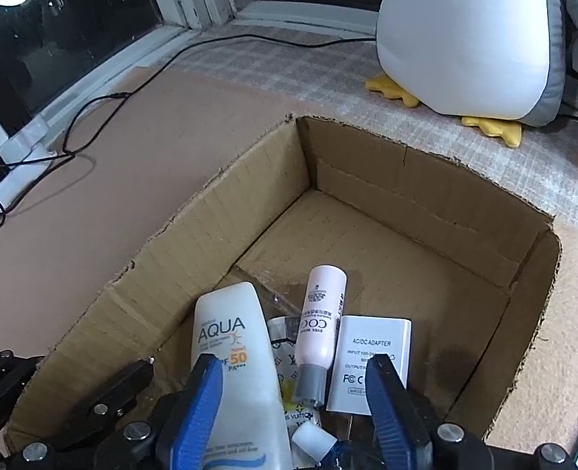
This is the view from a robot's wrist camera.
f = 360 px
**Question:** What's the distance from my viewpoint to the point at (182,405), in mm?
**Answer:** 85 millimeters

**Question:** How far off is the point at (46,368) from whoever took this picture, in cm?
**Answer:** 14 centimeters

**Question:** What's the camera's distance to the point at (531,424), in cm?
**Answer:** 14 centimeters

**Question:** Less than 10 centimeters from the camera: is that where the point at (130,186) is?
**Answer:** No

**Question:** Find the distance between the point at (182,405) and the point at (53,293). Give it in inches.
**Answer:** 9 inches

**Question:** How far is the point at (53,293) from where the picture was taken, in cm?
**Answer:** 25 centimeters

